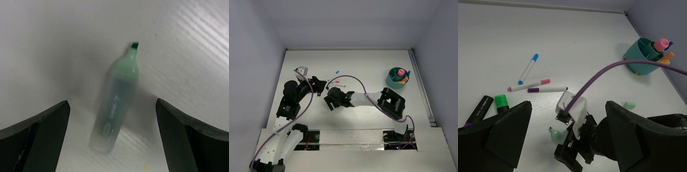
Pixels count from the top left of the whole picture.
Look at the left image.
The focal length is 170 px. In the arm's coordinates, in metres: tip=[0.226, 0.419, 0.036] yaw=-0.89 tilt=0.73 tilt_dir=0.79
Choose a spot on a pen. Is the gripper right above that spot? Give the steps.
Pen: pixel (115, 102)
Going straight down, the gripper lands at: (113, 101)
Gap right in the picture: about 0.002 m
Gap up in the picture: about 0.000 m
Picture right, in the arm's axes = (cos(yaw), sin(yaw)) = (cos(-0.89), sin(-0.89)) = (0.629, -0.777)
Picture up, in the arm's axes = (-sin(yaw), cos(yaw)) = (0.777, 0.629)
Move = gap right * picture right + gap up * picture up = 0.002 * (0.629, -0.777) + 0.000 * (0.777, 0.629) = (0.001, -0.002) m
New position = tip + move = (0.226, 0.419) + (0.001, -0.002) = (0.227, 0.417) m
Distance to move = sqrt(0.001^2 + (-0.002)^2) = 0.002 m
Lined up (within 0.02 m)? 0.002 < 0.02, so yes
